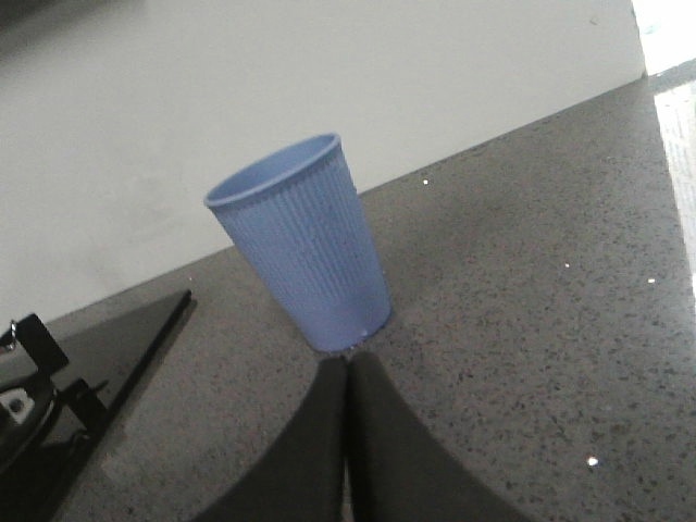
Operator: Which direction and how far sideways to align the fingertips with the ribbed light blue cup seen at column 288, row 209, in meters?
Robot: 0.030 meters left
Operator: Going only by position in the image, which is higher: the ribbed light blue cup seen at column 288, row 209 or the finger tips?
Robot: The ribbed light blue cup seen at column 288, row 209
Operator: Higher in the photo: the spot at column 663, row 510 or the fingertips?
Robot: The fingertips
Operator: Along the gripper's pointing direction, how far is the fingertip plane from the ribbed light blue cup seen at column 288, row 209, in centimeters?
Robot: About 15.3 centimeters
